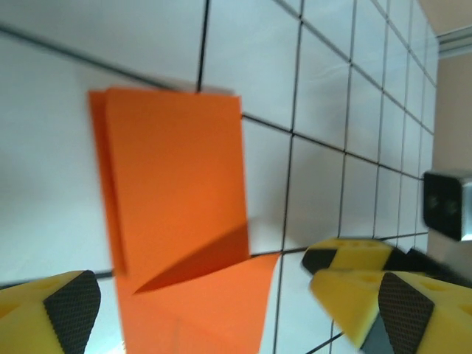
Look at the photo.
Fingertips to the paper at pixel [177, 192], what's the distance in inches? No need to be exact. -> I'd put it at 3 in.
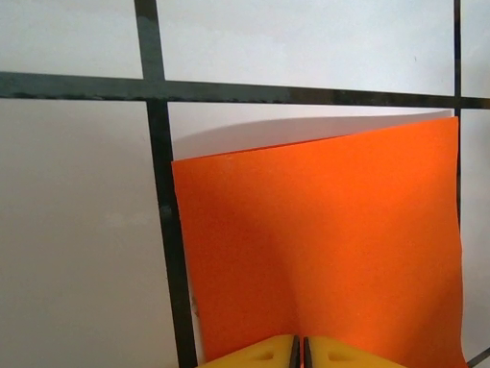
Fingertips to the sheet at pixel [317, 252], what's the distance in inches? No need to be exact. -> I'd put it at 1 in.
